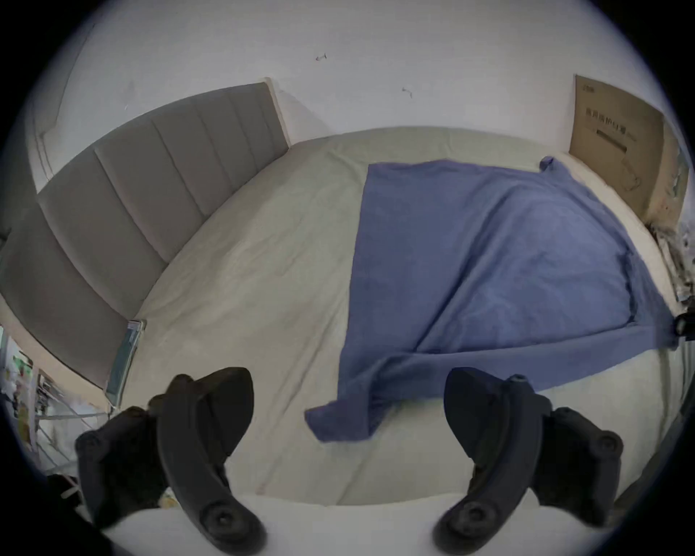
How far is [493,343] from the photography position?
0.469 feet

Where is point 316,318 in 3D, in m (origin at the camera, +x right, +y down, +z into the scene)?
(-0.031, 0.038, 0.196)

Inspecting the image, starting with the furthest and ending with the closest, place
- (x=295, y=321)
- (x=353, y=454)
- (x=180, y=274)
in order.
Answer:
(x=180, y=274)
(x=295, y=321)
(x=353, y=454)

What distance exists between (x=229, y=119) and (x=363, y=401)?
2.568ft

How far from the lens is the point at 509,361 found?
0.391 ft

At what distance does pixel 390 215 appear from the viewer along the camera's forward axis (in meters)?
0.278

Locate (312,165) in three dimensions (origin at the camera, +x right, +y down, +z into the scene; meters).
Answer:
(-0.099, -0.317, 0.514)

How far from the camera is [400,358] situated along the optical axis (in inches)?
5.79

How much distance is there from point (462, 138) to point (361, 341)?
2.557 ft

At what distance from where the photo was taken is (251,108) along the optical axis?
534 mm

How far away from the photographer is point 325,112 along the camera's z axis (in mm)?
739

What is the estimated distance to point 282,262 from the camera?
25.9 centimetres

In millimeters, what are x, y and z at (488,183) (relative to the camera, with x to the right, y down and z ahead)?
(260, -176, 297)

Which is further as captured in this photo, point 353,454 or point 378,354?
point 378,354

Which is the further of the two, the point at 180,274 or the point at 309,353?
the point at 180,274

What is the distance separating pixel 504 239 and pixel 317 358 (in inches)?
10.00

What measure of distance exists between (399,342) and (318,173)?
0.437 m

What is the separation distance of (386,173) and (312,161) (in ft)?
0.894

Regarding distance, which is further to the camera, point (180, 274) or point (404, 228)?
point (180, 274)

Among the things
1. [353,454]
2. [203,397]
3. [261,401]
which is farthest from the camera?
[261,401]

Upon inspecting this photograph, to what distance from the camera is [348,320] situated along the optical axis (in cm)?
18.7

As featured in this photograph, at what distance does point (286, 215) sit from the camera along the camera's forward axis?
0.339 m

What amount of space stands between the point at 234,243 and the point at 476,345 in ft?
1.214
